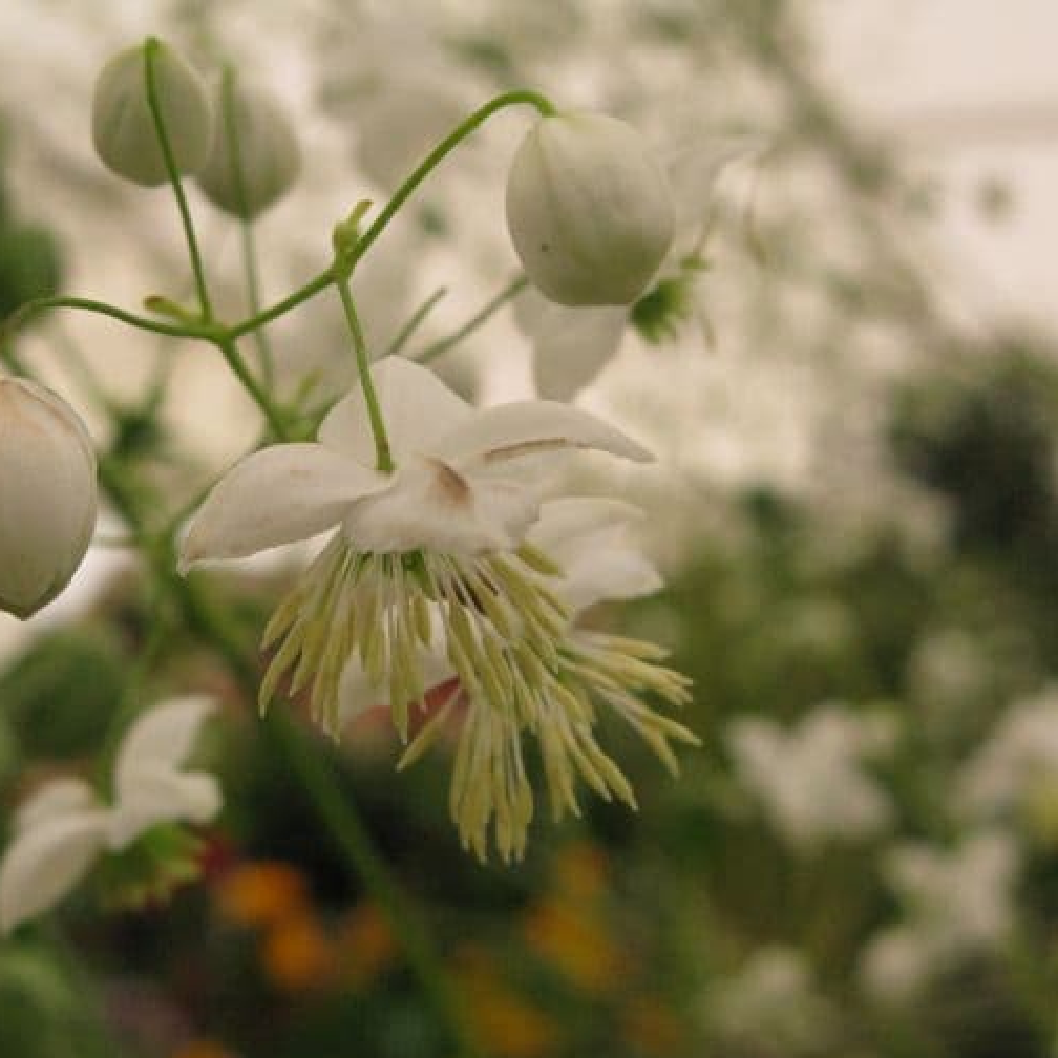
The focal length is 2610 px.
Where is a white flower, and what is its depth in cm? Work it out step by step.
Location: (410, 500)
Endpoints: (196, 517), (628, 437)
Apparent span = √((628 - 196)² + (517 - 437)²) = 439 px
Physical span ≈ 1.8 cm
Distance = focal length · physical span / apparent span = 2610 · 1.8 / 439 = 10.7 cm
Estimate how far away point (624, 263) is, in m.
0.108
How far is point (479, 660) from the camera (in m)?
0.119
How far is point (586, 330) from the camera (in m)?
0.126
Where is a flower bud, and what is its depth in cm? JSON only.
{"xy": [7, 492], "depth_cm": 10.4}
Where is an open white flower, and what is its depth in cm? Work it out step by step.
Location: (607, 326)
Endpoints: (536, 389), (744, 139)
Apparent span = √((744 - 536)² + (389 - 139)²) = 325 px
Physical span ≈ 1.6 cm
Distance = focal length · physical span / apparent span = 2610 · 1.6 / 325 = 12.8 cm
